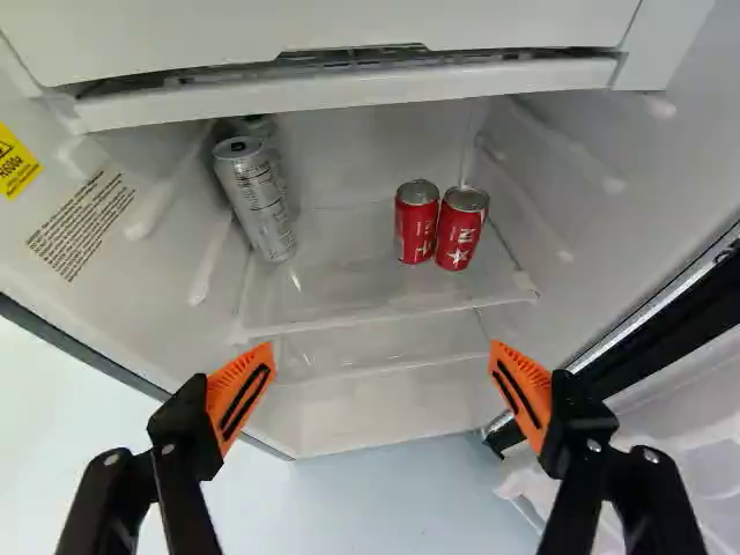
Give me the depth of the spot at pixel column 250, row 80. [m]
The spot at pixel column 250, row 80 sits about 0.150 m away.
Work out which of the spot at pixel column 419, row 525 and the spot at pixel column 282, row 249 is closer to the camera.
The spot at pixel column 282, row 249 is closer to the camera.
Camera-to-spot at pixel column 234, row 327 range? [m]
The spot at pixel column 234, row 327 sits about 0.327 m away.
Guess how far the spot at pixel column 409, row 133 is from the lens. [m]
I'd say 0.448 m.
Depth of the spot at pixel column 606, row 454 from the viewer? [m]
The depth is 0.103 m.
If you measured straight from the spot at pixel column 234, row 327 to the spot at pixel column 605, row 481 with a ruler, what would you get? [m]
roughly 0.344 m
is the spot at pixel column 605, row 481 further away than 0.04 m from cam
yes
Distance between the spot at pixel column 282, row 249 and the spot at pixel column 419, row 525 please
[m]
Best guess: 0.573 m.
